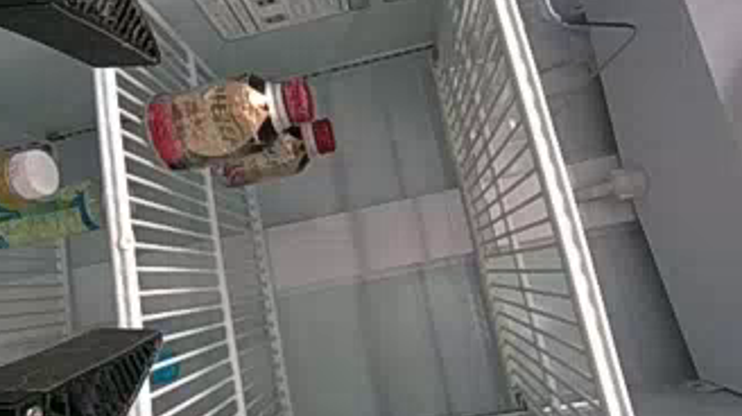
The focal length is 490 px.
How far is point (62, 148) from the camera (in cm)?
70.0
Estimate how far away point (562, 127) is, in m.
0.628
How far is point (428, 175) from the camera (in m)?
0.648
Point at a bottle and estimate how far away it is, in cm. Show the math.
Pixel: (213, 123)
Edges: (150, 138), (314, 100)
Span in pixels = sqrt((314 - 150)^2 + (138 - 100)^2) = 168 px
True span: about 13.2 cm
Distance = focal length * true span / span in pixels = 490 * 13.2 / 168 = 38.5 cm
